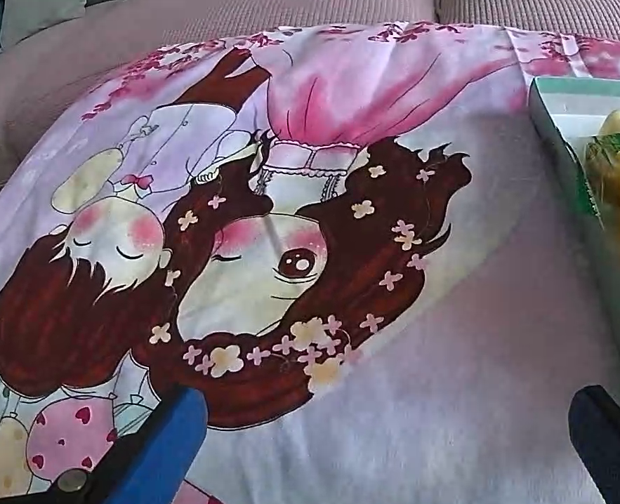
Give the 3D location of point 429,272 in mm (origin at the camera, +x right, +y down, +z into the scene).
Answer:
(58, 10, 203)

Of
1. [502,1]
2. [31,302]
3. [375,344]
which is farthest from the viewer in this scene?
[502,1]

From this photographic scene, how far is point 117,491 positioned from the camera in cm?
6.8

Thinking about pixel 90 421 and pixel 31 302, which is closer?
pixel 90 421

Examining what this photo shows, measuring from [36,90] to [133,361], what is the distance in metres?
0.684

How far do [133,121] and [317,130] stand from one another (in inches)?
6.84

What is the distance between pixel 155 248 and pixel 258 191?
73 millimetres

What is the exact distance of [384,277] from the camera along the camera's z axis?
0.680 feet

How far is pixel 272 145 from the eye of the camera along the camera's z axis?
11.32 inches

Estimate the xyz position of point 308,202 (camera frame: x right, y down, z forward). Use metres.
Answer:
(-0.001, -0.029, 0.252)

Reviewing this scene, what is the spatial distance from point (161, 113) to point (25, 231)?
148 millimetres

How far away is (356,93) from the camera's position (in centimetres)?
31.1

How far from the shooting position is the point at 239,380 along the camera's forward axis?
0.623 feet

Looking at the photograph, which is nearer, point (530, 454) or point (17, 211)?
point (530, 454)

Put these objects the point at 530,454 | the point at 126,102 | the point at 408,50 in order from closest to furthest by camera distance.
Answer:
the point at 530,454
the point at 408,50
the point at 126,102

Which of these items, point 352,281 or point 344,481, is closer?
point 344,481

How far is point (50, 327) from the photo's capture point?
22.7 centimetres

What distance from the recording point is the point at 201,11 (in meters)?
0.565

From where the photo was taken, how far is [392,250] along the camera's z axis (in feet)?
0.711

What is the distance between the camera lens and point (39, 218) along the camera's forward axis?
0.295 meters

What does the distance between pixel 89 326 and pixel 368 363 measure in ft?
0.527

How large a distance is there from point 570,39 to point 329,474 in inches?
16.78

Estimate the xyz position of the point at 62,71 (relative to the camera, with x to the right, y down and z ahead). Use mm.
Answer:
(-448, -313, 622)
